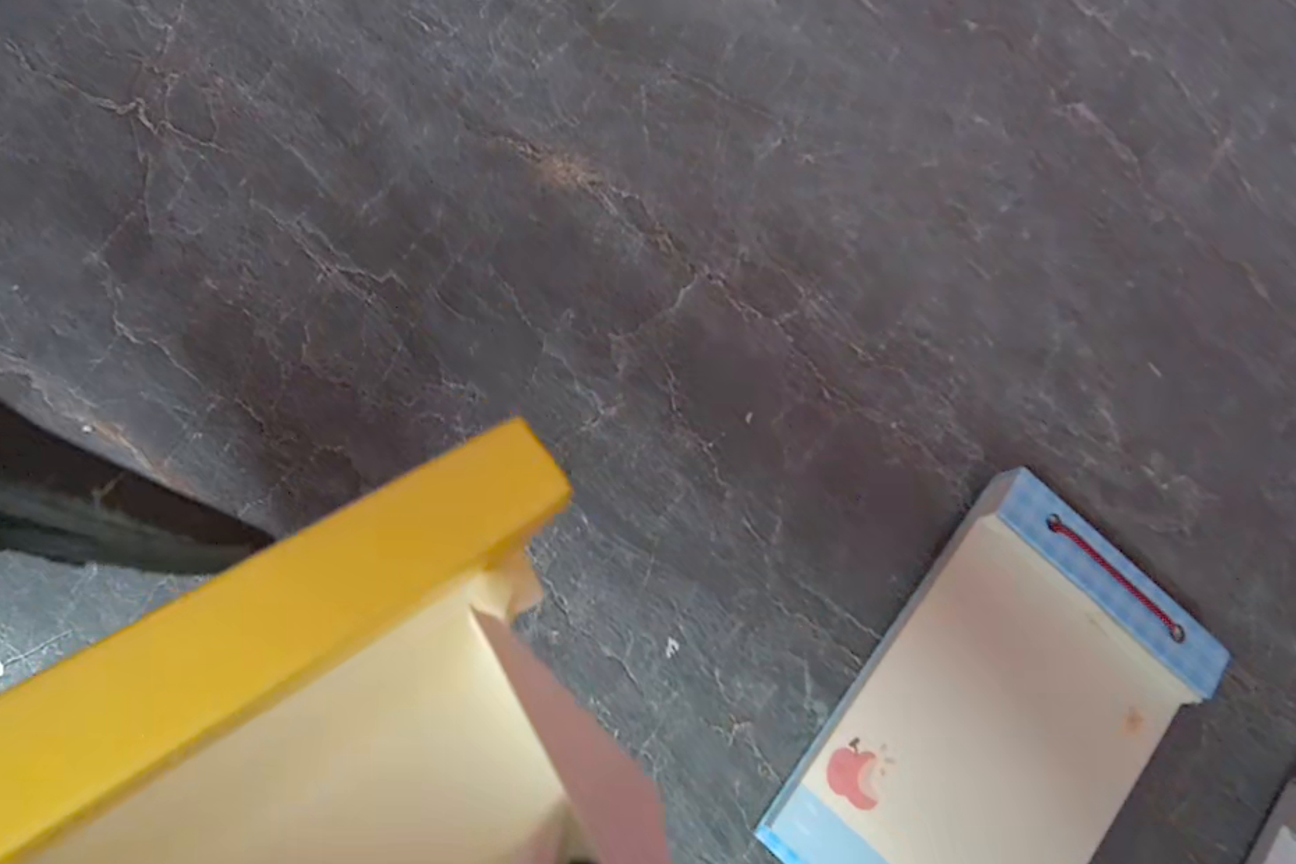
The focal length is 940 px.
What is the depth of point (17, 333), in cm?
31.2
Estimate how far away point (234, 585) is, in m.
0.108
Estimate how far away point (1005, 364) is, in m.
0.350
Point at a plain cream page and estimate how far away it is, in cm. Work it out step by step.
Location: (1015, 707)
Edges: (879, 660), (1111, 820)
Apparent size = √((1111 - 879)² + (820 - 660)²) = 282 px
Real size ≈ 9.2 cm
Depth = focal length · real size / apparent size = 940 · 9.2 / 282 = 30.7 cm
